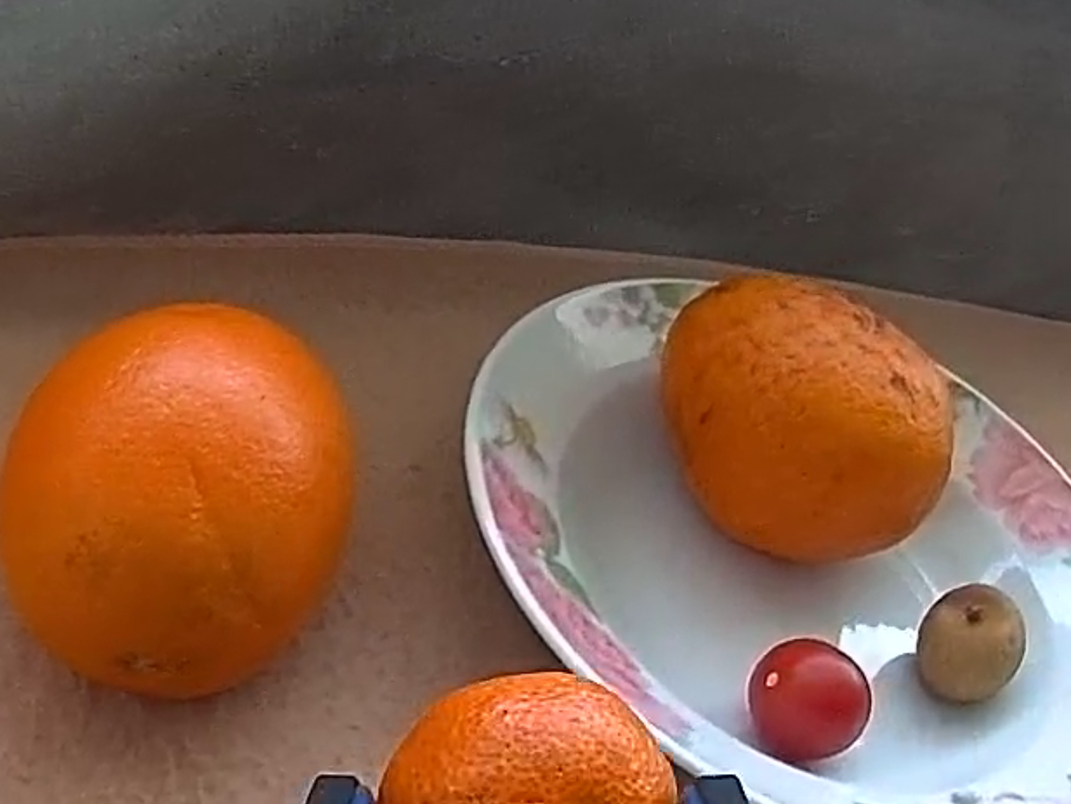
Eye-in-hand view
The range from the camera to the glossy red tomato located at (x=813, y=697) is 0.21 meters.
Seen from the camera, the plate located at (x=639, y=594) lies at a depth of 0.23 meters.
